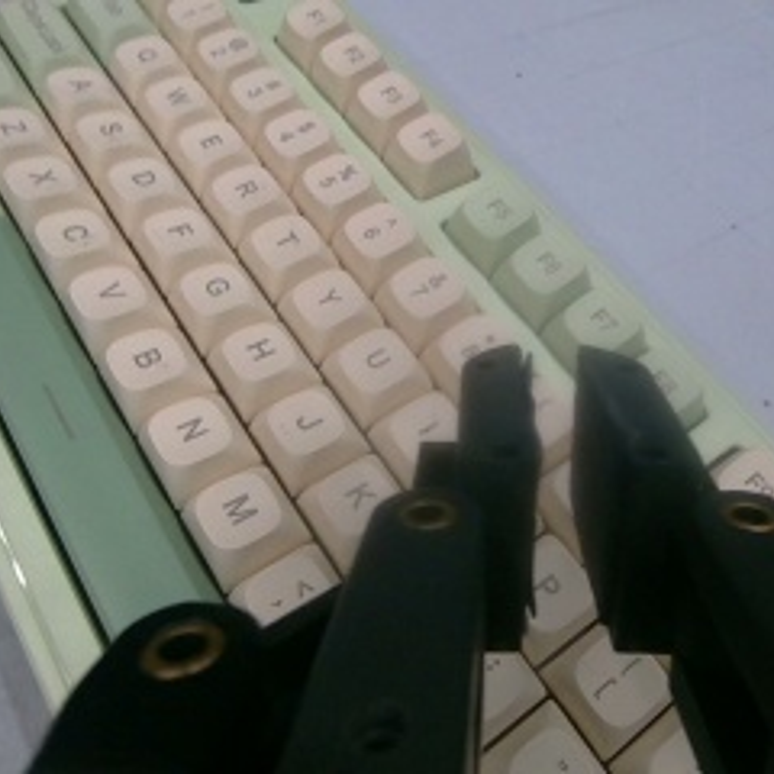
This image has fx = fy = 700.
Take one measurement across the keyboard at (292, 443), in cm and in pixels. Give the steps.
True span ≈ 13.7 cm
Opposite edges: (56, 702), (526, 189)
Span in the image = √((526 − 56)² + (702 − 189)²) = 696 px
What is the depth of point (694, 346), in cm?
20.8
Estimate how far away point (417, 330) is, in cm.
15.0
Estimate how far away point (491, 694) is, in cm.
11.5
